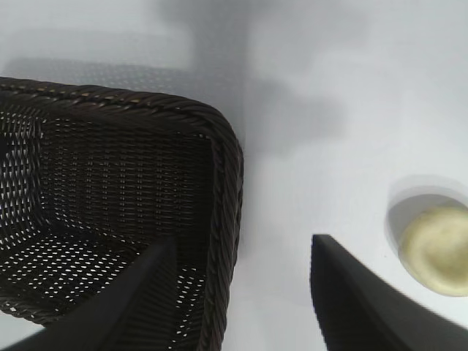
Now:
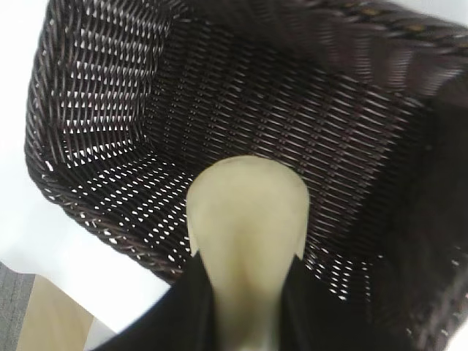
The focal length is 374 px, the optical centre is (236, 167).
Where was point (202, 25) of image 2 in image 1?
[63, 122]
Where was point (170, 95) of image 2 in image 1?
[54, 182]
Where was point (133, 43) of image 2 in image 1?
[11, 151]
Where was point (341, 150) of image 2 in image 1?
[179, 187]
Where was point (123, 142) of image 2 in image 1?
[27, 229]
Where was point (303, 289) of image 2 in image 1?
on the gripper
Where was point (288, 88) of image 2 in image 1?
[132, 152]
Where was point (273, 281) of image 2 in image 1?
moved
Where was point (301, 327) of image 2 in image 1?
on the gripper
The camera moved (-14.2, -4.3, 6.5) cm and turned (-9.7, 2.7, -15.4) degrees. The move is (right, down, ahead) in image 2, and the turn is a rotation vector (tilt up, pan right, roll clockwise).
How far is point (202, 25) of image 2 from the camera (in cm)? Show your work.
In image 1: (63, 122)
Lens distortion: small
Corrected for the turn = (63, 122) rotated by (9.7, -2.7, 15.4) degrees = (61, 4)
Disparity in x = 61 - 202 = -141 px
Pixels from centre = 61 - 236 = -175 px
Depth = (focal length · move right - pixels from centre · move ahead) / disparity = (374 · (-14.2) - (-175) · 6.5) / (-141) = (-5310.8 - (-1137.5)) / (-141) = -4173.3 / (-141) = 29.6 cm
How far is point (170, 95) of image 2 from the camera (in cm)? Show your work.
In image 1: (54, 182)
Lens distortion: small
Corrected for the turn = (54, 182) rotated by (9.7, -2.7, 15.4) degrees = (39, 65)
Disparity in x = 39 - 170 = -131 px
Pixels from centre = 39 - 236 = -197 px
Depth = (focal length · move right - pixels from centre · move ahead) / disparity = (374 · (-14.2) - (-197) · 6.5) / (-131) = (-5310.8 - (-1280.5)) / (-131) = -4030.3 / (-131) = 30.8 cm
